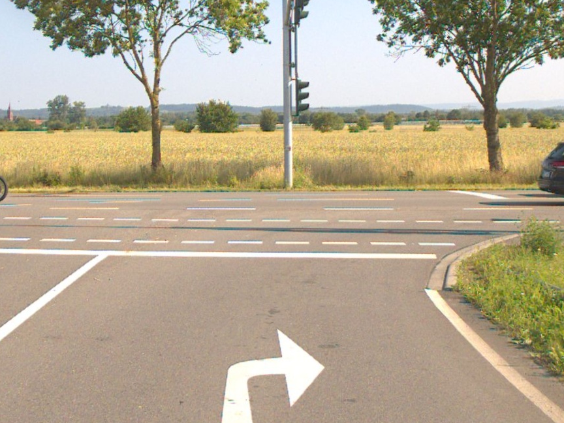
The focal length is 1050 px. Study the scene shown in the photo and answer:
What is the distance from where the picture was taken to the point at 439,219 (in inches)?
766

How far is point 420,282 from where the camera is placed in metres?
11.4

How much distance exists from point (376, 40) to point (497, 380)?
3968cm

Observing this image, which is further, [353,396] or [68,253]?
[68,253]

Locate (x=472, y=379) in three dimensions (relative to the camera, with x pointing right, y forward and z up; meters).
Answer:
(1.24, 7.00, -1.04)

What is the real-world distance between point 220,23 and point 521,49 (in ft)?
40.7

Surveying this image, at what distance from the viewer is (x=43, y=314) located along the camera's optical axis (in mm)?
9105

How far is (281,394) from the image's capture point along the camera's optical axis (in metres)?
6.76

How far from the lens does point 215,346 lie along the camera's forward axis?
787 cm

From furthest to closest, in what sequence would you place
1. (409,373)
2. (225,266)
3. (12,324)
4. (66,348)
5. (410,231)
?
(410,231) → (225,266) → (12,324) → (66,348) → (409,373)

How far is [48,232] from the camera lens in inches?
655

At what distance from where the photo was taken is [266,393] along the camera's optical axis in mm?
6746

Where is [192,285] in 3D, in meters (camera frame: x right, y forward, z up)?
(-0.94, 11.05, -0.74)

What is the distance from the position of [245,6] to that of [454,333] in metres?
37.5

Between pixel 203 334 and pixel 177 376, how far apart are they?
1470mm

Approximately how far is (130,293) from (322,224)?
824 cm

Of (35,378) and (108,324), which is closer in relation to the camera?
(35,378)

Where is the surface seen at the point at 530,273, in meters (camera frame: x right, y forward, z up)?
(2.28, 9.85, -0.54)

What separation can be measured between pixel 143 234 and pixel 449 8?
28.8m

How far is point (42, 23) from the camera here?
137 feet

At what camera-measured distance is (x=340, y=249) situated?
1453 cm

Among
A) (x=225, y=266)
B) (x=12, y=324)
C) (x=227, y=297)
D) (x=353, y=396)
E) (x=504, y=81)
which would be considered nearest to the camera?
(x=353, y=396)

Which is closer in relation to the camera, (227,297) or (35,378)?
(35,378)
